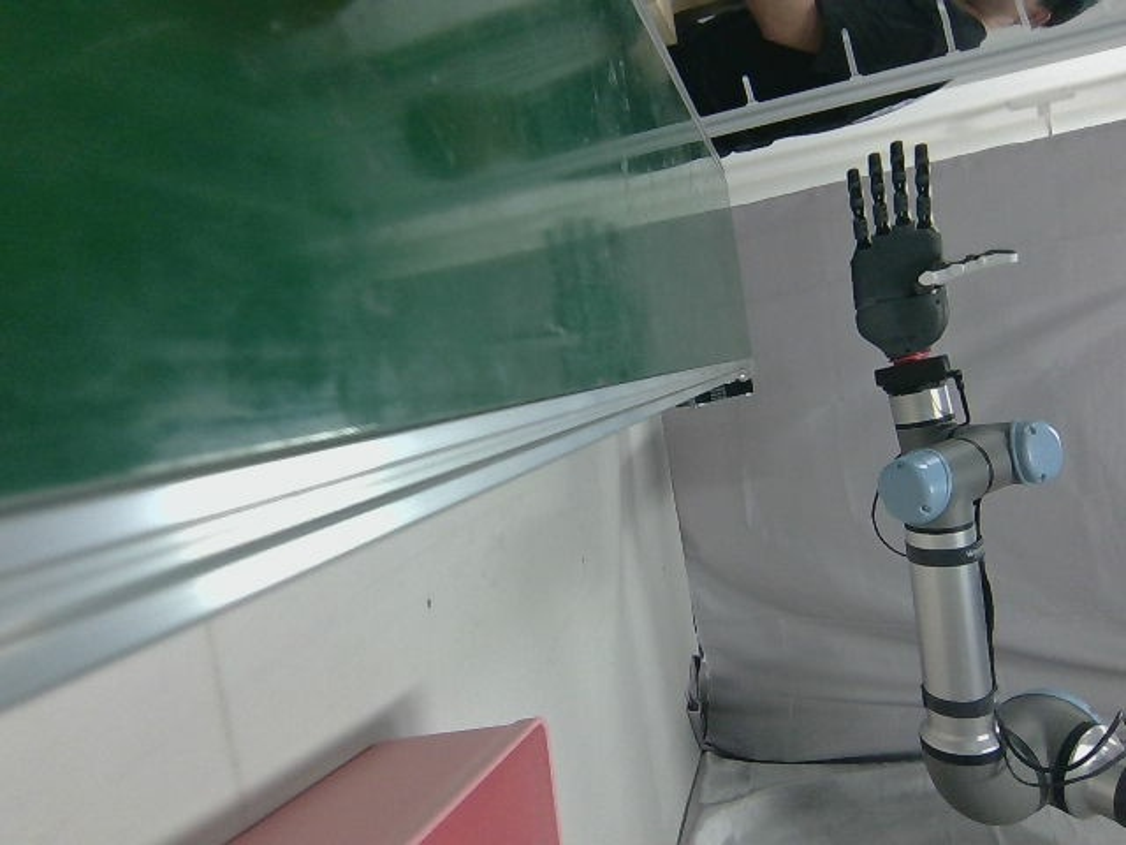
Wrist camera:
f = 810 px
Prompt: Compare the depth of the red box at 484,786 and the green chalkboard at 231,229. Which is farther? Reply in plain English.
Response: The red box, it's more distant.

